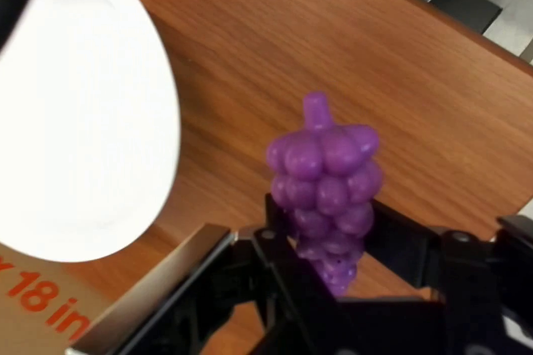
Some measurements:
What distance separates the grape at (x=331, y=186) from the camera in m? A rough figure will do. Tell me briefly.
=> 0.15 m from the camera.
